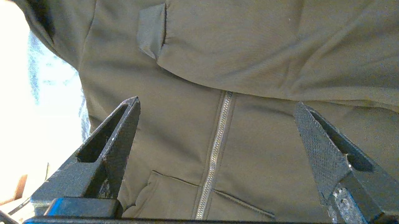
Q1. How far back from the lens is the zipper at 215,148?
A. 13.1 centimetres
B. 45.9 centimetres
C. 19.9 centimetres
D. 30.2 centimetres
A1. D.

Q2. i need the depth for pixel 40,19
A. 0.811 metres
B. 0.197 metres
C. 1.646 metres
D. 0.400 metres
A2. D.

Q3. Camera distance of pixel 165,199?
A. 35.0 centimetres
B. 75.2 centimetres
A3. A.

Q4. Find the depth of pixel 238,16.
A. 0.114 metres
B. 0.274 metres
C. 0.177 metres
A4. B.

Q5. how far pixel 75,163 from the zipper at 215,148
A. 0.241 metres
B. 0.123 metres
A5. A.

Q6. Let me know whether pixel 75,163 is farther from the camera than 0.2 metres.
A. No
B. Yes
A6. A.

